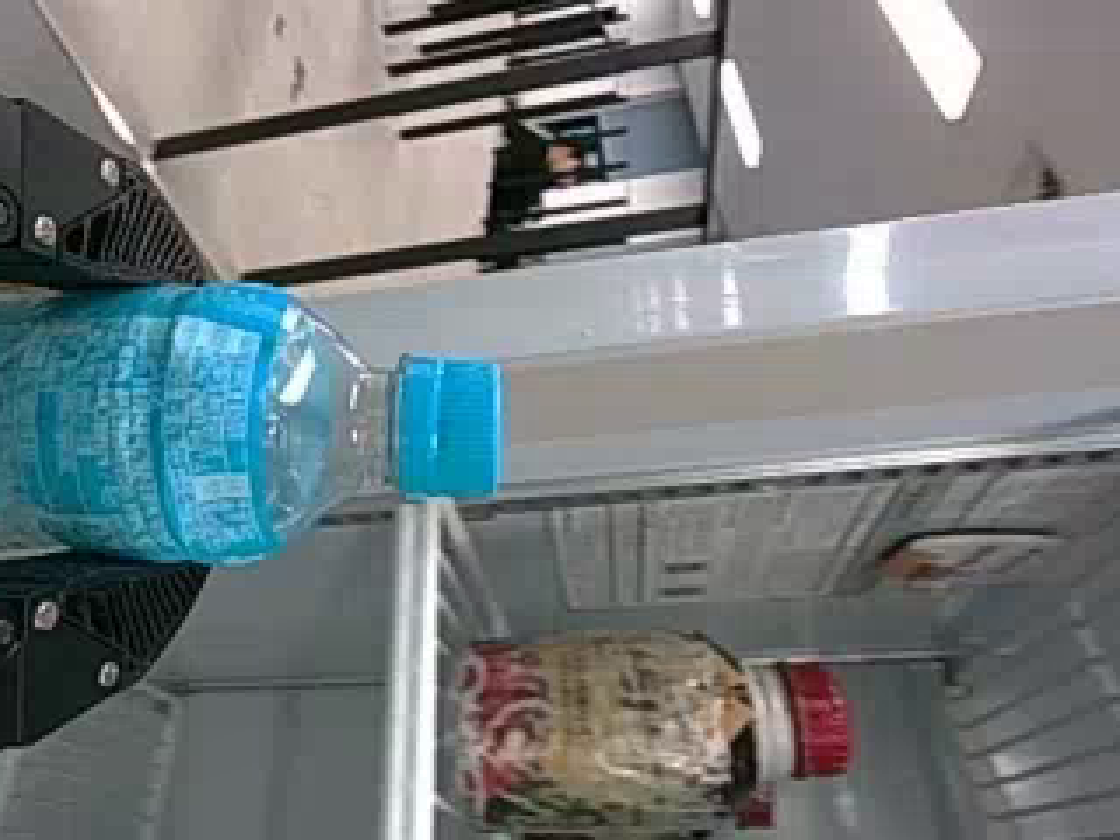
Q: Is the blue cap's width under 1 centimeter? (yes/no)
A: no
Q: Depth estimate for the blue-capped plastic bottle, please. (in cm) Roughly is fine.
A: 14
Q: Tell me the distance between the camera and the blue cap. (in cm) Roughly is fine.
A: 16
